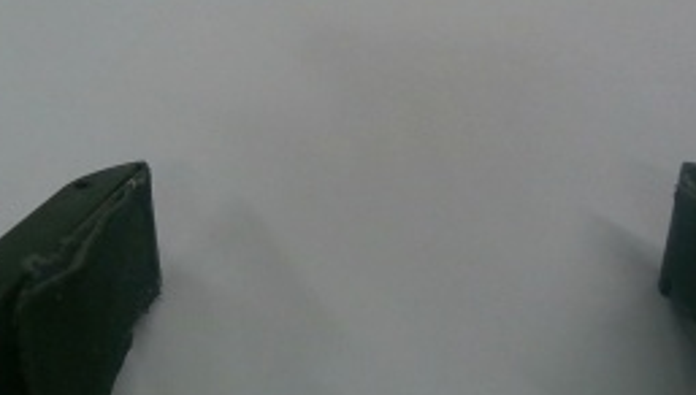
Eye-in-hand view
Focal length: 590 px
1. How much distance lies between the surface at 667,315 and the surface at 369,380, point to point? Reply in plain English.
Around 5.7 centimeters.
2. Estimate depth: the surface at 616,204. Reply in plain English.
11.9 centimeters from the camera.
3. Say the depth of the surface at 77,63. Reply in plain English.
Roughly 13.4 centimeters.
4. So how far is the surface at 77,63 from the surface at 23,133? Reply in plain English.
Best guess: 2.0 centimeters.
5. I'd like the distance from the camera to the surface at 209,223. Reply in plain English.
Its depth is about 11.8 centimeters.
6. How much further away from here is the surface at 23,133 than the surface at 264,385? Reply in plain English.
About 2.2 centimeters.
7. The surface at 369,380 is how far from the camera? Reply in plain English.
The depth is 10.6 centimeters.
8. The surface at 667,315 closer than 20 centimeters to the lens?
yep
